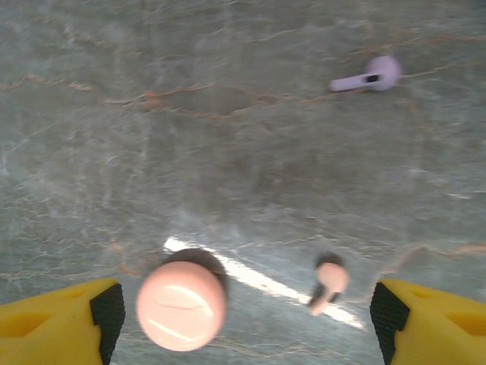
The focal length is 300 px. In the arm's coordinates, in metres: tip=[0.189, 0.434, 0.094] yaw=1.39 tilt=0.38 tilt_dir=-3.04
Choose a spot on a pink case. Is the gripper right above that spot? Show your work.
Pink case: pixel (181, 306)
Spot straight below the gripper: (261, 230)
Error right in the picture: about -0.041 m
Error up in the picture: about -0.037 m
Picture right, in the arm's axes = (cos(yaw), sin(yaw)) = (cos(1.39), sin(1.39)) = (0.180, 0.984)
Picture up, in the arm's axes = (-sin(yaw), cos(yaw)) = (-0.984, 0.180)
Move = error right * picture right + error up * picture up = -0.041 * (0.180, 0.984) + (-0.037) * (-0.984, 0.180) = (0.029, -0.047) m
New position = tip + move = (0.189, 0.434) + (0.029, -0.047) = (0.218, 0.387) m
Distance to move = sqrt(0.029^2 + (-0.047)^2) = 0.055 m
Lined up (within 0.02 m)? 0.055 >= 0.02, so no
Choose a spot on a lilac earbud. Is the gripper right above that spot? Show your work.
Lilac earbud: pixel (369, 76)
Spot straight below the gripper: (261, 230)
Error right in the picture: about 0.053 m
Error up in the picture: about 0.081 m
Picture right, in the arm's axes = (cos(yaw), sin(yaw)) = (cos(1.39), sin(1.39)) = (0.180, 0.984)
Picture up, in the arm's axes = (-sin(yaw), cos(yaw)) = (-0.984, 0.180)
Move = error right * picture right + error up * picture up = 0.053 * (0.180, 0.984) + 0.081 * (-0.984, 0.180) = (-0.070, 0.067) m
New position = tip + move = (0.189, 0.434) + (-0.070, 0.067) = (0.119, 0.501) m
Distance to move = sqrt((-0.070)^2 + 0.067^2) = 0.097 m
Lined up (within 0.02 m)? 0.097 >= 0.02, so no
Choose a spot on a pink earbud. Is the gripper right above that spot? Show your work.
Pink earbud: pixel (328, 283)
Spot straight below the gripper: (261, 230)
Error right in the picture: about 0.036 m
Error up in the picture: about -0.026 m
Picture right, in the arm's axes = (cos(yaw), sin(yaw)) = (cos(1.39), sin(1.39)) = (0.180, 0.984)
Picture up, in the arm's axes = (-sin(yaw), cos(yaw)) = (-0.984, 0.180)
Move = error right * picture right + error up * picture up = 0.036 * (0.180, 0.984) + (-0.026) * (-0.984, 0.180) = (0.032, 0.031) m
New position = tip + move = (0.189, 0.434) + (0.032, 0.031) = (0.221, 0.465) m
Distance to move = sqrt(0.032^2 + 0.031^2) = 0.045 m
Lined up (within 0.02 m)? 0.045 >= 0.02, so no
